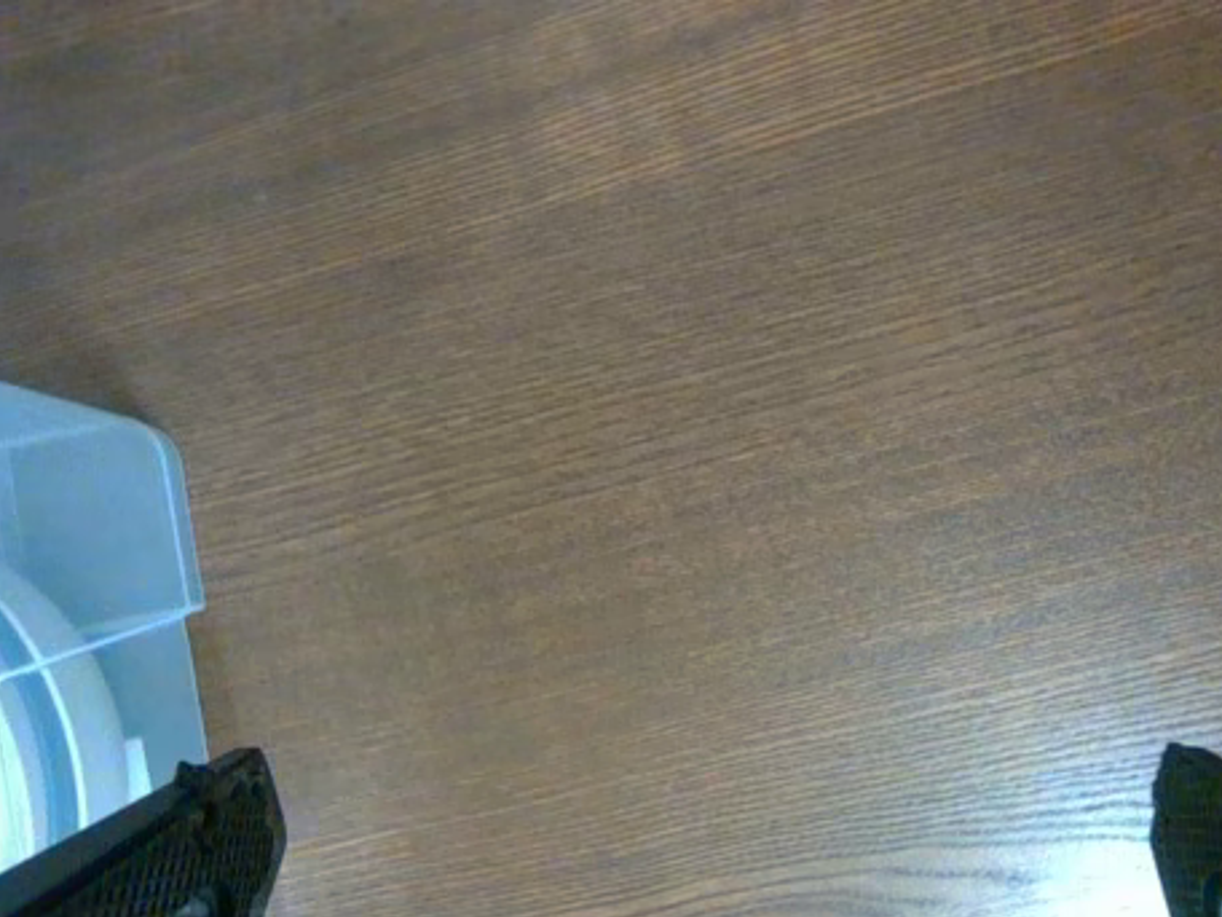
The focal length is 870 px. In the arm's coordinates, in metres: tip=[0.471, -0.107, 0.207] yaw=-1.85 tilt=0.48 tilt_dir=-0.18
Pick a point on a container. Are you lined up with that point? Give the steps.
Container: at (52, 634)
Spot straight below the gripper: (729, 607)
Error right in the image ≈ -0.222 m
Error up in the image ≈ -0.009 m
Image right, in the arm's axes = (cos(yaw), sin(yaw)) = (cos(-1.85), sin(-1.85)) = (-0.276, -0.961)
Image up, in the arm's axes = (-sin(yaw), cos(yaw)) = (0.961, -0.276)
Move = error right * image right + error up * image up = -0.222 * (-0.276, -0.961) + (-0.009) * (0.961, -0.276) = (0.053, 0.216) m
Target = tip + move = (0.471, -0.107) + (0.053, 0.216) = (0.524, 0.109) m
Distance to move = sqrt(0.053^2 + 0.216^2) = 0.222 m
Lined up (within 0.02 m)? 0.222 >= 0.02, so no
